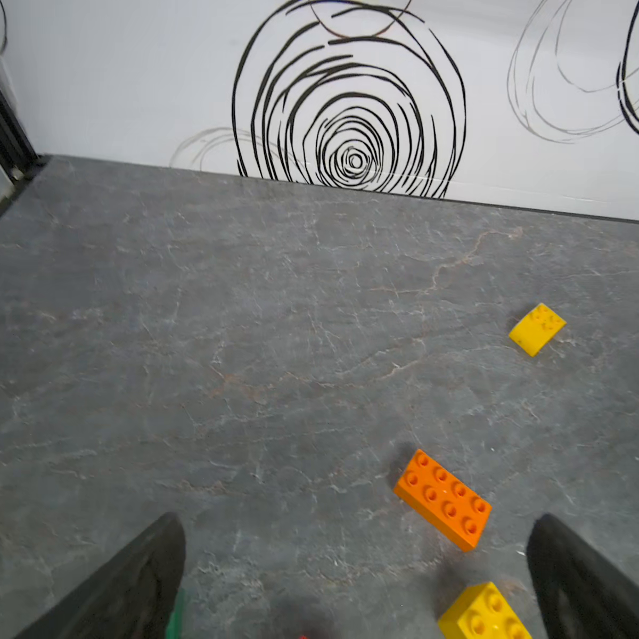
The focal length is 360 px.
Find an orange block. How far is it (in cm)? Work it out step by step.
Position in the image: (431, 489)
Edge pixels: (428, 520), (460, 481)
Span in pixels = sqrt((460 - 428)^2 + (520 - 481)^2) = 50 px
Actual span ≈ 3.5 cm
Distance = focal length * actual span / span in pixels = 360 * 3.5 / 50 = 25.2 cm
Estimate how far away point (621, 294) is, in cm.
44.9
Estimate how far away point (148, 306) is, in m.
0.335
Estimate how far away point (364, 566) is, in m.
0.241
